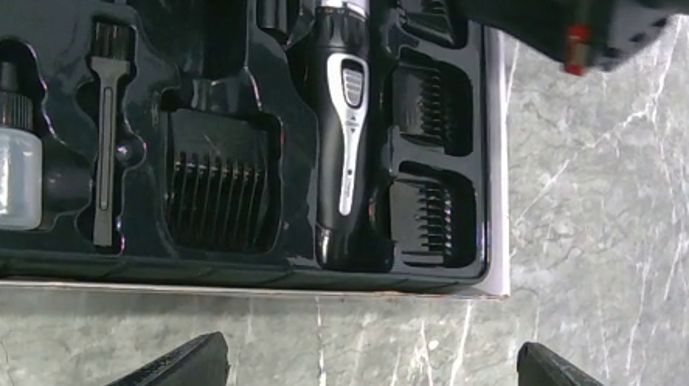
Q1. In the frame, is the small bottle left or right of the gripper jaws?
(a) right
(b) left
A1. (b) left

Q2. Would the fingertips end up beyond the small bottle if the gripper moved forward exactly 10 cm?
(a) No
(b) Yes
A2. (b) Yes

